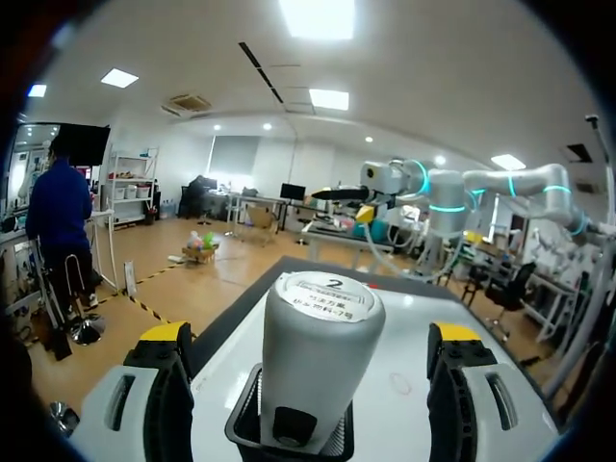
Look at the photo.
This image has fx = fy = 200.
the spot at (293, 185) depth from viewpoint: 4.62 m.
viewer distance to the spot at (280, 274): 0.58 m.
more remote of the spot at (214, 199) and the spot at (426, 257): The spot at (214, 199).
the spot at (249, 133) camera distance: 4.61 m.
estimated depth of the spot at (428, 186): 0.46 m.
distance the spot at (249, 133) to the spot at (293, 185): 1.90 m.
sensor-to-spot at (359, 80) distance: 1.99 m.
